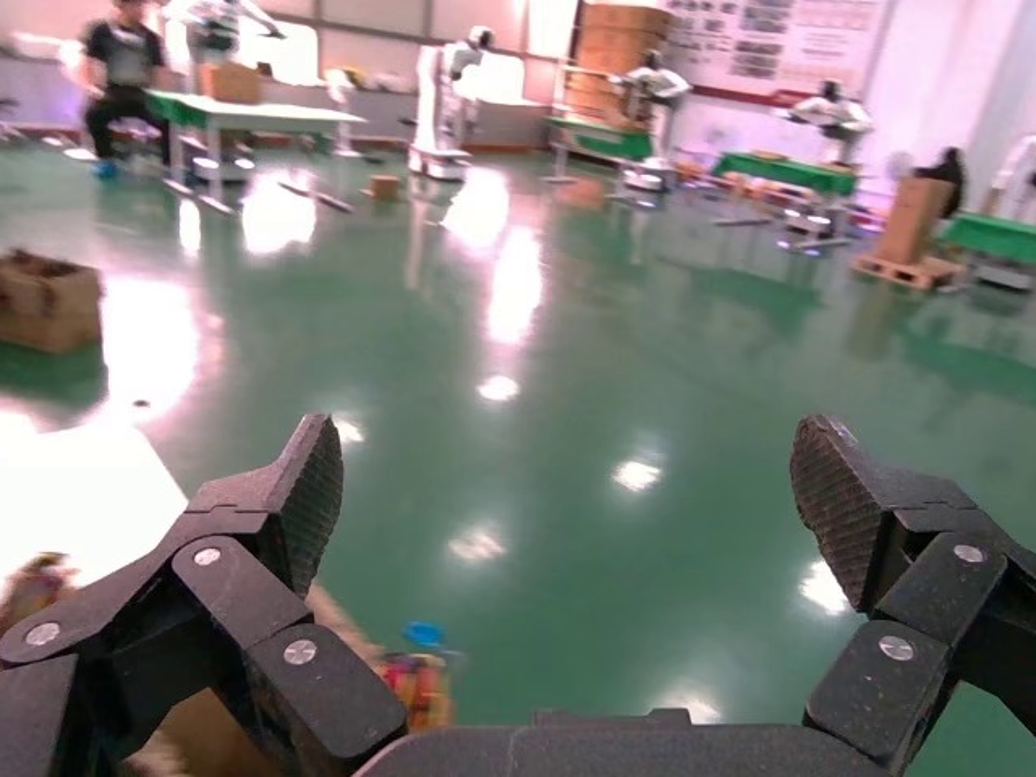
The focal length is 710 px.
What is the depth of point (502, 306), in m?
3.87
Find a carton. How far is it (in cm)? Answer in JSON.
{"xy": [34, 295], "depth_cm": 254.0}
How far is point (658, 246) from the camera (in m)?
5.72
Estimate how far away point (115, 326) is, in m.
2.94
